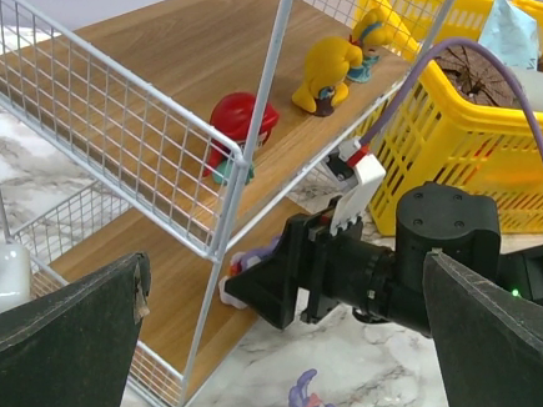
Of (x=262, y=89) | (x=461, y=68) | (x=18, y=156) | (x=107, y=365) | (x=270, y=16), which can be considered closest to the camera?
(x=107, y=365)

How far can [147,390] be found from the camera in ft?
1.430

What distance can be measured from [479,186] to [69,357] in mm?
565

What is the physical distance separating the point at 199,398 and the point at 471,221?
29.2cm

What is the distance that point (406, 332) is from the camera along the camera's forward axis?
55.5 cm

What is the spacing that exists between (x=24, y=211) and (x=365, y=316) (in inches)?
14.74

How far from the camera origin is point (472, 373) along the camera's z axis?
10.5cm

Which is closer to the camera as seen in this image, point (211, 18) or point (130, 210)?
point (211, 18)

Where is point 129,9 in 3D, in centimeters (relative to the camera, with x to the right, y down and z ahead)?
(-22.0, -30.2, 77.2)

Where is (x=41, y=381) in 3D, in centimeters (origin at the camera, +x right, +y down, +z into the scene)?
(-4.2, 3.3, 9.3)

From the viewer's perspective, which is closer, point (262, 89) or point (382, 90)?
point (262, 89)

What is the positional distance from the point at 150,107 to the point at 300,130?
0.101 metres

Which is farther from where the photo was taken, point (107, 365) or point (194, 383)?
point (194, 383)

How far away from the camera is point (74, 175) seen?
58.7cm

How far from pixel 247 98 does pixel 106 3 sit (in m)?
0.600

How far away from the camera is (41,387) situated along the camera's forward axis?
0.093 metres

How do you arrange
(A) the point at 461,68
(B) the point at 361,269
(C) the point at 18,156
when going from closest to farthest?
(B) the point at 361,269 → (A) the point at 461,68 → (C) the point at 18,156

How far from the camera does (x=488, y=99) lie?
524mm

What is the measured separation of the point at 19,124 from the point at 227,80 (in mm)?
379

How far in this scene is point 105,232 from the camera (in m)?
0.529

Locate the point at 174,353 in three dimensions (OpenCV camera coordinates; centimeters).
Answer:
(-9.0, 14.0, 46.0)

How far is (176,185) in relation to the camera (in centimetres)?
25.8

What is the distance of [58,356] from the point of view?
9.9cm
